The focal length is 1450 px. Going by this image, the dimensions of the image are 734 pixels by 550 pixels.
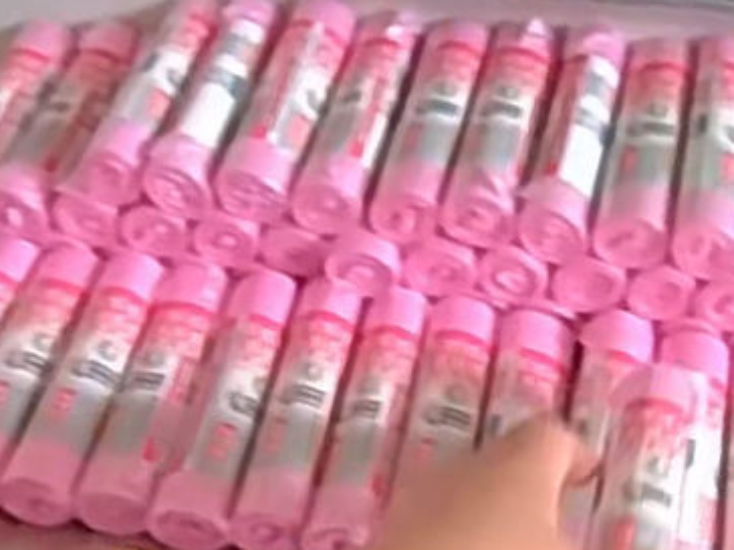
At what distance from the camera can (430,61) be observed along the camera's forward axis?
654 millimetres

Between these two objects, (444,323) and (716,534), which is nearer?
(716,534)

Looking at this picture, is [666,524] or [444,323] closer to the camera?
[666,524]

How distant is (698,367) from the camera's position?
572mm

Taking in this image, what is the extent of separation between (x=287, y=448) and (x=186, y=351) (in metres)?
0.07

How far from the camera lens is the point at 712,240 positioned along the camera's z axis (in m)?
0.55

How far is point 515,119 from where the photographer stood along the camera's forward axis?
600 millimetres

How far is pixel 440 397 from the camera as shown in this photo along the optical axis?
558 mm

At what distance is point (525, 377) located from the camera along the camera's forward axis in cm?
56.5

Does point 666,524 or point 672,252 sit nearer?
point 666,524

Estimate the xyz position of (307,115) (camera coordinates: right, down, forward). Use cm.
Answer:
(-2.5, -6.7, 61.5)

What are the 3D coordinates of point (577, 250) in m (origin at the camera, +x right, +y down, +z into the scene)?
(0.083, -0.010, 0.568)

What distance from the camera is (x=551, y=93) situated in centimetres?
61.1

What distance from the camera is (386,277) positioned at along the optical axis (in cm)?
59.4

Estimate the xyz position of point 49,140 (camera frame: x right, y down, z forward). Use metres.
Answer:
(-0.139, -0.059, 0.653)

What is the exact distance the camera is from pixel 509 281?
58.6cm

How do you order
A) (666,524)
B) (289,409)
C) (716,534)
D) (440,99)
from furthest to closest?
(440,99) → (289,409) → (716,534) → (666,524)

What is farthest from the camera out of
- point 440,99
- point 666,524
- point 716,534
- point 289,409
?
point 440,99

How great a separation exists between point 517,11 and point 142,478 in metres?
0.26

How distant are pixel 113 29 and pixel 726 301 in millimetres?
326

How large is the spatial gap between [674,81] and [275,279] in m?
0.19

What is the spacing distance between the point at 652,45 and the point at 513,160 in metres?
0.10

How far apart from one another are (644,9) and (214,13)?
193 mm
